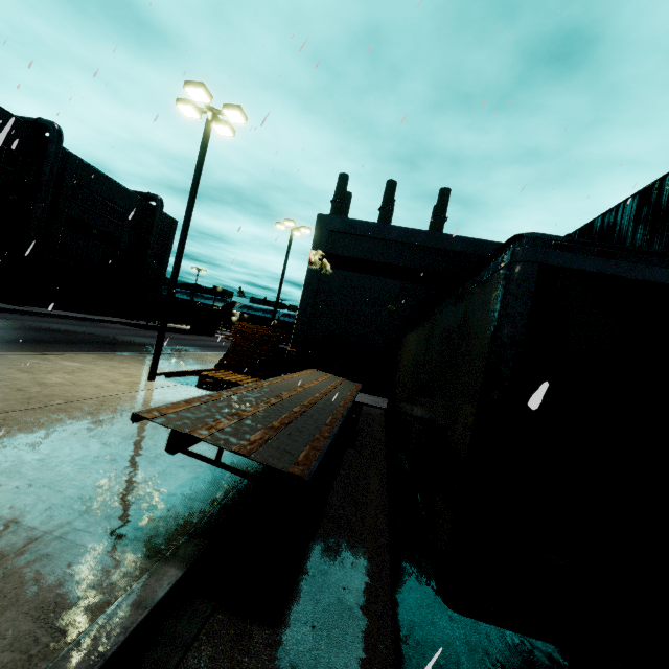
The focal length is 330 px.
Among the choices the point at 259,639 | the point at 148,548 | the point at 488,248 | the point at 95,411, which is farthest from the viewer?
the point at 488,248

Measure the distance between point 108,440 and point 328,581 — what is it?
15.8ft

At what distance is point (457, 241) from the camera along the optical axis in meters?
21.1

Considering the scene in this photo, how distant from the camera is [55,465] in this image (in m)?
5.05

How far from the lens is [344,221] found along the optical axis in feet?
72.8

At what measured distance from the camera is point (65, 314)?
30.7 metres

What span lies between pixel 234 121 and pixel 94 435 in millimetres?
11199

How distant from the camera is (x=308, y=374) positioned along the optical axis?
1154cm

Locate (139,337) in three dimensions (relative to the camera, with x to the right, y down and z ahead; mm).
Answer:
(-15909, 213, 27297)

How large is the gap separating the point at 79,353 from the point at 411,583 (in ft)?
49.0

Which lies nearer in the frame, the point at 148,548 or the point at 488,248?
the point at 148,548

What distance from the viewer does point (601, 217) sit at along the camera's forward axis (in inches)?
372

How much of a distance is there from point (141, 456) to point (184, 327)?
4923 cm

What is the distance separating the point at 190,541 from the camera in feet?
13.1

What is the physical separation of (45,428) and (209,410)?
13.3 feet

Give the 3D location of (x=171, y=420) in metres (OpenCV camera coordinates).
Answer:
(-1.90, 1.01, 3.91)

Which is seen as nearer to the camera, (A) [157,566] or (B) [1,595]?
(B) [1,595]

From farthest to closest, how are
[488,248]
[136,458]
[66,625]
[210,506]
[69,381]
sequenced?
[488,248] → [69,381] → [136,458] → [210,506] → [66,625]

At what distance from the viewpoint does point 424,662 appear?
339 centimetres

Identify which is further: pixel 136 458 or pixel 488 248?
pixel 488 248

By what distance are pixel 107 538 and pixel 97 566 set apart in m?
0.44

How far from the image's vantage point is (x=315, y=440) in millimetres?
4742

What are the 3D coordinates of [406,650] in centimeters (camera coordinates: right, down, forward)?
(74, 328, 347)
